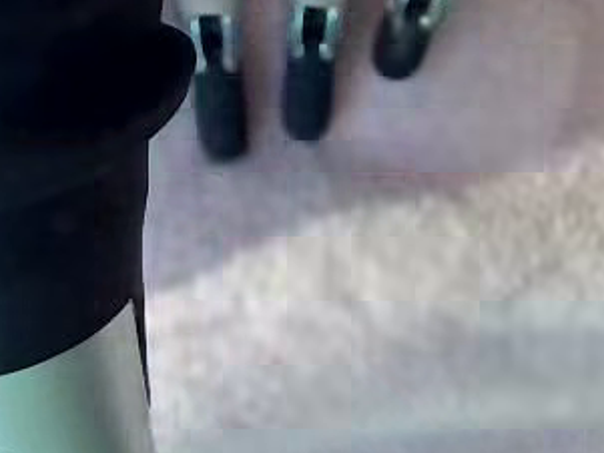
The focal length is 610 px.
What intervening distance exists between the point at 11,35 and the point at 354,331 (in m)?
0.157

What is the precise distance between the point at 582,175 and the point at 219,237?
11.7cm

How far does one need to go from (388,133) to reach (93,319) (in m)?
0.125

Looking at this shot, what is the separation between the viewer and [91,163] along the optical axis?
2.67 inches

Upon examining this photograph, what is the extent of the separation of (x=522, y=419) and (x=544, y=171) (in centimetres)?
8.2

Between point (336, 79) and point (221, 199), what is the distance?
0.053 m

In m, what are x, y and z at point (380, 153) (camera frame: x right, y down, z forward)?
(0.025, -0.024, 0.190)

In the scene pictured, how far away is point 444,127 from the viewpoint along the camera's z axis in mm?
186

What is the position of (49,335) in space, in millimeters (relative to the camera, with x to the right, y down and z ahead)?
(-32, 13, 79)

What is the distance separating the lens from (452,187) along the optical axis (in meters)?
0.193

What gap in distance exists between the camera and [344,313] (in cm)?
19.2

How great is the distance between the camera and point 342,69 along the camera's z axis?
0.179m

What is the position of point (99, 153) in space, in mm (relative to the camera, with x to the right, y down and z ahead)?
(-22, -8, 67)

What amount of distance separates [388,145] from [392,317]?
2.14 inches

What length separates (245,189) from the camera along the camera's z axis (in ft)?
0.634

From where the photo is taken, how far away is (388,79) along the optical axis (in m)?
0.178

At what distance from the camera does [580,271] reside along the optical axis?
0.185m

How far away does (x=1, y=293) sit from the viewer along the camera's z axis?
73 mm
